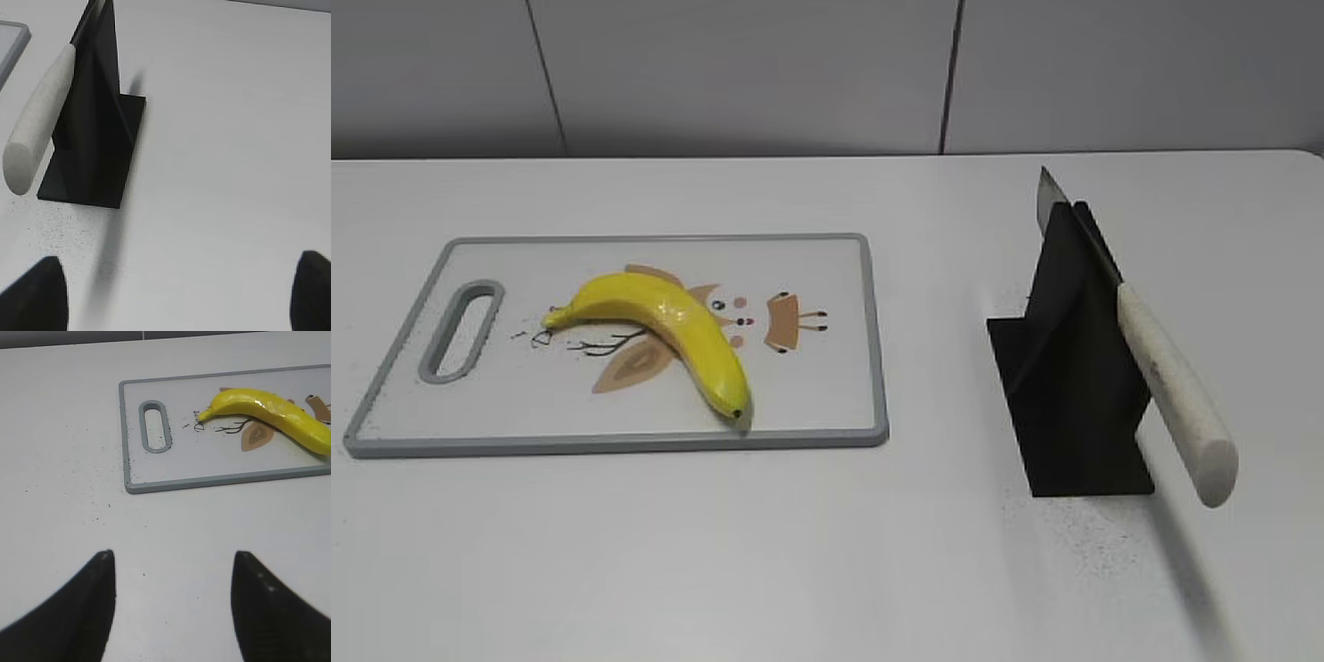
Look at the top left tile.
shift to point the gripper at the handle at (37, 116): Left 3.4 inches, up 0.2 inches.
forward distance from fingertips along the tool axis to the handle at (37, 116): 6.8 inches.
